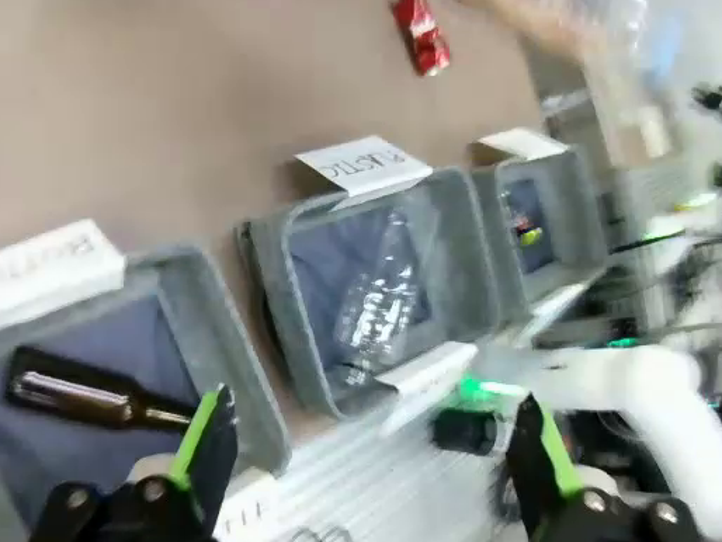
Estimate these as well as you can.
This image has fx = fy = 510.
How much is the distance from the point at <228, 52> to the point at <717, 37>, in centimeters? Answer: 311.5 cm.
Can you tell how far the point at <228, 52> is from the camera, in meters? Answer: 0.548 m.
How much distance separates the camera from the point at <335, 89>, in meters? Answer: 0.637 m.
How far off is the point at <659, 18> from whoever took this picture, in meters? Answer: 2.506 m.
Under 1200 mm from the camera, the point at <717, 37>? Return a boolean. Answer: False
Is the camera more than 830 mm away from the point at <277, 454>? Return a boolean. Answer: False
